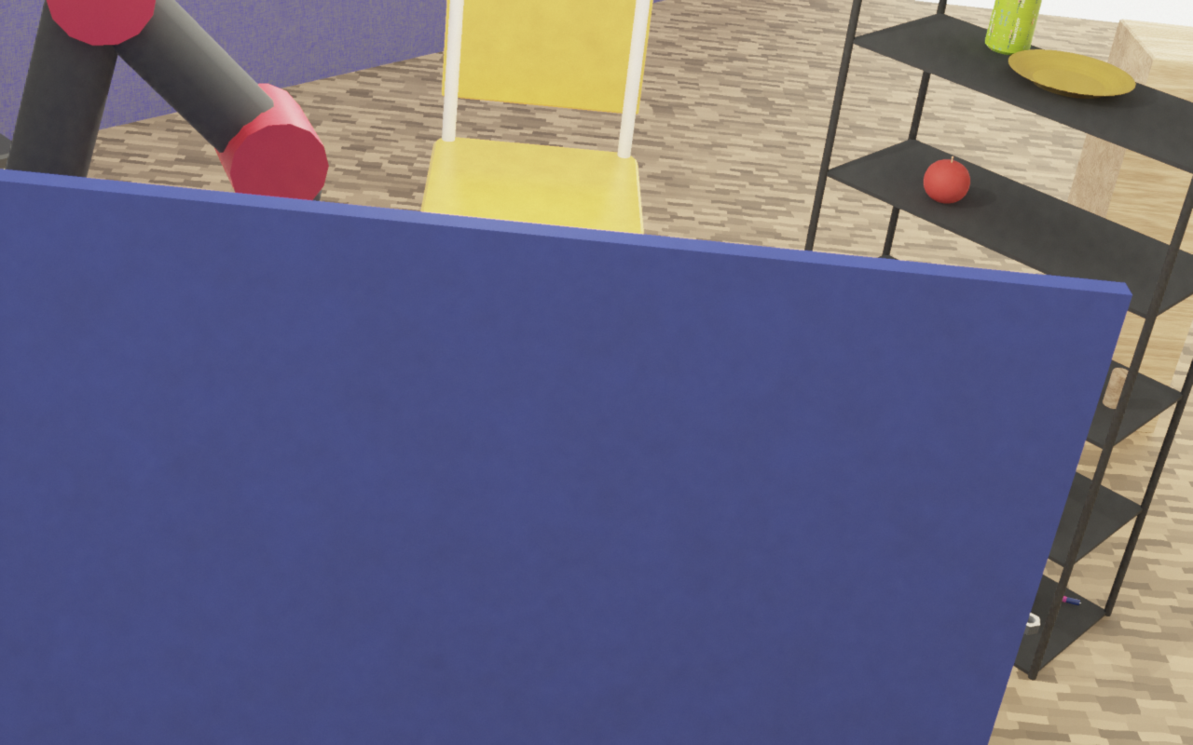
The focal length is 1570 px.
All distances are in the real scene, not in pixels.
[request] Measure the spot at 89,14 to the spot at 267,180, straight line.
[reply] 0.8 feet
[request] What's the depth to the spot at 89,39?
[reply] 5.0 feet
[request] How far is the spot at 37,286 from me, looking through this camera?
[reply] 3.9 feet
